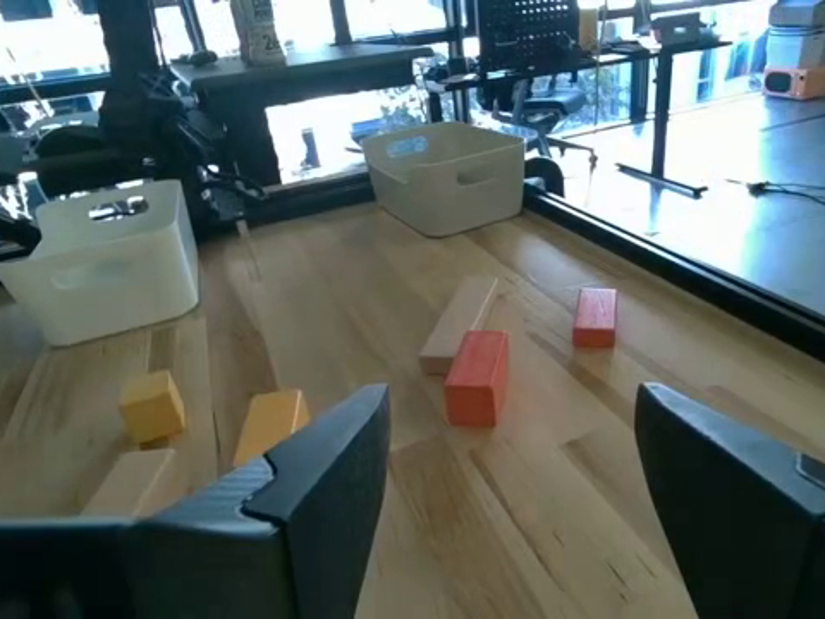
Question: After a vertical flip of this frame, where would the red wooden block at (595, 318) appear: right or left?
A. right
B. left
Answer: A

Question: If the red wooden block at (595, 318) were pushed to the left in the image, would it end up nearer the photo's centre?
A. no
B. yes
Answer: B

